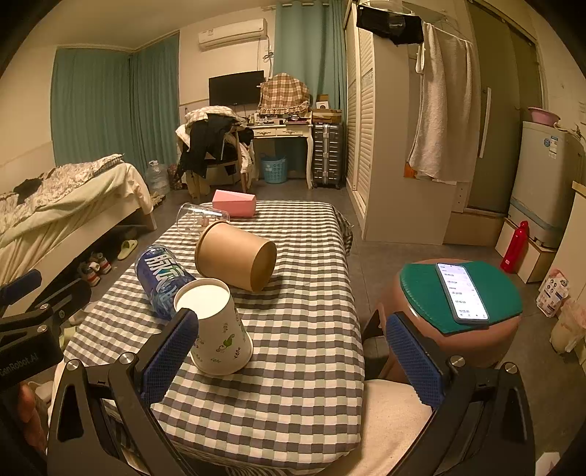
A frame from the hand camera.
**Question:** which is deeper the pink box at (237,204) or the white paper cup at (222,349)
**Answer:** My answer is the pink box.

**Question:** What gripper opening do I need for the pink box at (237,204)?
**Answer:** I'd say 5.6 cm.

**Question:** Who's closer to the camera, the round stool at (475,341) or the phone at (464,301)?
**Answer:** It's the round stool.

